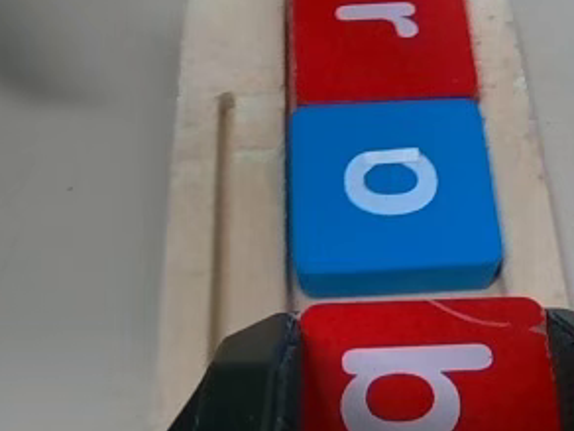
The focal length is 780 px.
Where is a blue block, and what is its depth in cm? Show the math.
Location: (392, 197)
Edges: (290, 203), (492, 192)
Span in the image = sqrt((492 - 290)^2 + (203 - 192)^2) = 202 px
Real span ≈ 3.1 cm
Distance from the camera = focal length * real span / span in the image = 780 * 3.1 / 202 = 12.0 cm
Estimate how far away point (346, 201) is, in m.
0.117
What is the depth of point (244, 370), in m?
0.081
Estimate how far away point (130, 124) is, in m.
0.138
